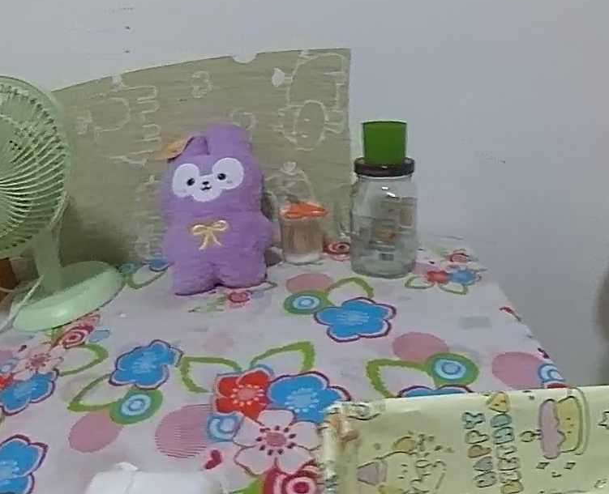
Can you tell if the purple plush toy seen at [214, 210] is more than 15 inches away from the camera? Return a boolean.

True

Let me check the distance from the flower-print tablecloth seen at [230, 339] to the purple plush toy seen at [214, 210]. Round it. Answer in a sentence.

The distance separating the flower-print tablecloth seen at [230, 339] and the purple plush toy seen at [214, 210] is roughly 7 inches.

What's the range from the camera to the flower-print tablecloth seen at [230, 339]? Round it. Answer in a sentence.

The camera depth at the flower-print tablecloth seen at [230, 339] is 20 inches.

The spot at pixel [6, 200] further away than the spot at pixel [36, 335]? Return a boolean.

False

Guess how far the spot at pixel [216, 46] is from the lens. Round it. Answer in a sentence.

The spot at pixel [216, 46] has a depth from the camera of 25 inches.

For this image, determine the depth of the spot at pixel [58, 488]. Round it. Answer in a sentence.

The estimated depth of the spot at pixel [58, 488] from the camera is 13 inches.

Depth of the spot at pixel [393, 482] from the viewer? Round it. Answer in a sentence.

From the viewpoint of this photo, the spot at pixel [393, 482] is 10 inches away.

depth from camera for the spot at pixel [70, 42]
Round it. Answer in a sentence.

The camera is separated from the spot at pixel [70, 42] by 25 inches.

